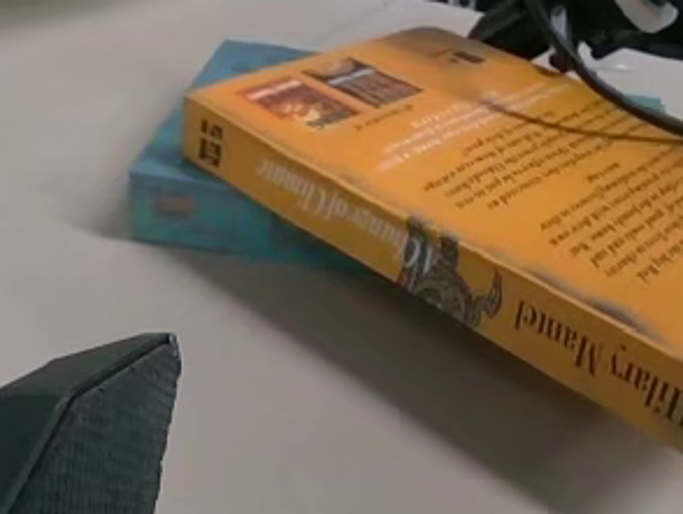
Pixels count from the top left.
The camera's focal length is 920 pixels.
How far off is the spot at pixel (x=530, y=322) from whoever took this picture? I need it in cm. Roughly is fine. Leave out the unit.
29
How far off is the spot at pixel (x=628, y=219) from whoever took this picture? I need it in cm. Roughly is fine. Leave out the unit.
32
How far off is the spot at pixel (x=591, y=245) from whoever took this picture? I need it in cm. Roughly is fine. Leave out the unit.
30
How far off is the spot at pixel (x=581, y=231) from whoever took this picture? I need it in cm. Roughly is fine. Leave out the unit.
31
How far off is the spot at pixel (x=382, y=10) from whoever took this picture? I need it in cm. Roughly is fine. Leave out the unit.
70
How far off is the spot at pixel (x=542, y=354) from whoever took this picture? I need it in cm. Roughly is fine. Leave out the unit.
29
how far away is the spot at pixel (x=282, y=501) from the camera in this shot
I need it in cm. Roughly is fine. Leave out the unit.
27
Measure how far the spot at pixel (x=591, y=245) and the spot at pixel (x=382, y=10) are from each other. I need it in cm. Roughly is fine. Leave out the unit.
43
